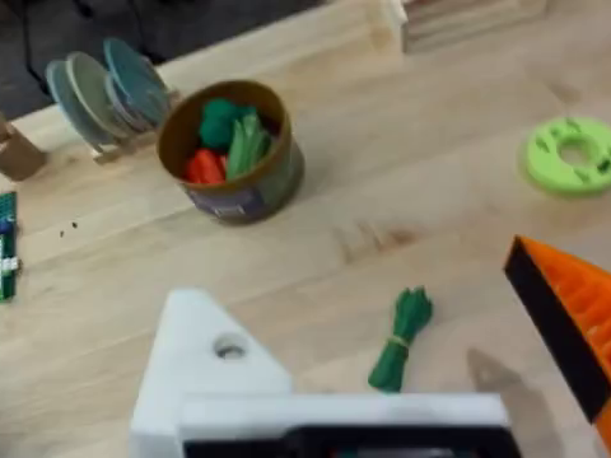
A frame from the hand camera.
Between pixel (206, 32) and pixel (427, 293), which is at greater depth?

pixel (206, 32)

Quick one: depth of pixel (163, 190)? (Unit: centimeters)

57.3 cm

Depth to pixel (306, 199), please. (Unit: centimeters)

52.4 cm

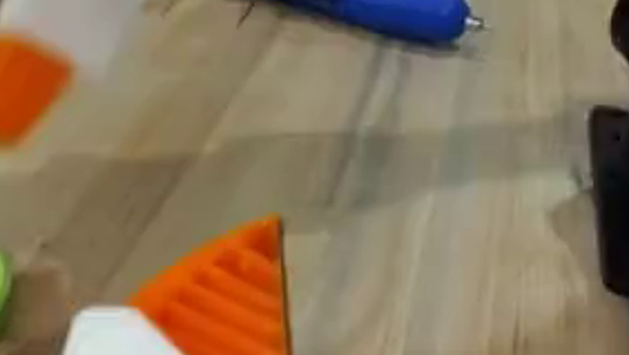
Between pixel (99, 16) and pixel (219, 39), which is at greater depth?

pixel (219, 39)

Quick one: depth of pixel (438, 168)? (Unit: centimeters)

51.6 cm

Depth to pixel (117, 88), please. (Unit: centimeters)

55.0 cm

